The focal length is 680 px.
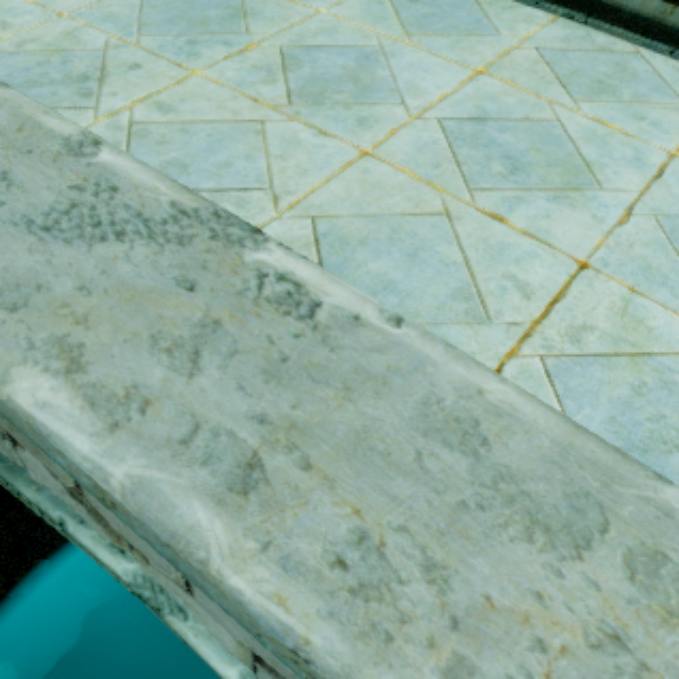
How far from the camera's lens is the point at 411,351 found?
153cm

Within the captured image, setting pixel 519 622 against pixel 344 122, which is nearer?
pixel 519 622

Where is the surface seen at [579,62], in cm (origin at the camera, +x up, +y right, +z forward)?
(128, 112, 314)

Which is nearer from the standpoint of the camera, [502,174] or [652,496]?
[652,496]

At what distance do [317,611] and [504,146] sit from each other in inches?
81.0

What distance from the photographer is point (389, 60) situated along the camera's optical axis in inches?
121

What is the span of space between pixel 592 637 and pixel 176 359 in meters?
0.97

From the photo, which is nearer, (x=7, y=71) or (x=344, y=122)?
(x=344, y=122)

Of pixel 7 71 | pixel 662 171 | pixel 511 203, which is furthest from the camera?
pixel 7 71

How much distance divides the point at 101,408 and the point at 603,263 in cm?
166

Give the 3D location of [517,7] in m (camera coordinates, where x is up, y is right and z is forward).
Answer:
(1.71, 0.93, 3.50)

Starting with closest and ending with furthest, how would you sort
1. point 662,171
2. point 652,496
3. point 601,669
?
1. point 601,669
2. point 652,496
3. point 662,171

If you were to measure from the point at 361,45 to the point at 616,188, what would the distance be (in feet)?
4.53

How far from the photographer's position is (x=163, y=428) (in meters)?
1.37

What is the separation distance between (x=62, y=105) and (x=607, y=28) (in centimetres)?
256

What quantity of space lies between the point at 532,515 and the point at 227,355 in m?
0.71

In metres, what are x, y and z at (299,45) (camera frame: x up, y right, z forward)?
(1.35, -0.18, 3.14)

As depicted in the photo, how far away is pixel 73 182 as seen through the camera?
1869 millimetres

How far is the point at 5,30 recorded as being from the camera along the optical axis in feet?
10.6

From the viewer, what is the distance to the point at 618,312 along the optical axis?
2.12 m

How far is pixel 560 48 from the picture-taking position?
10.6 feet

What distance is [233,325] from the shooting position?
1.56m

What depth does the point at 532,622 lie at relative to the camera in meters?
1.17
